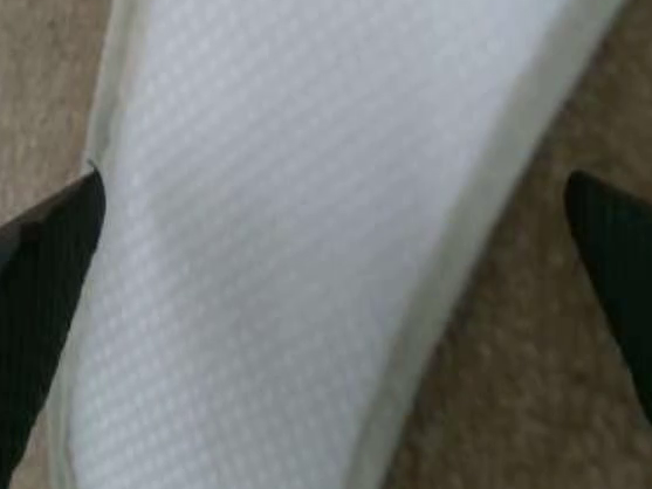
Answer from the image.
**Question:** Guess how far the insole @ (314, 183) is from the lens. A rough figure will do.
**Answer:** approx. 149 mm

**Question:** How far is the insole @ (314, 183) away from the spot at (350, 380)? A rough figure will do.
**Answer:** approx. 39 mm

**Question:** Between the spot at (226, 309) and the spot at (11, 97), which is further from where the shot was taken?
**Answer:** the spot at (11, 97)

**Question:** In this photo, does the spot at (539, 472) lie less than 300 mm from the point the shot was taken from? Yes or no?
**Answer:** yes

**Question:** For this image, determine the depth of the spot at (329, 473). A rough figure will do.
**Answer:** approx. 147 mm

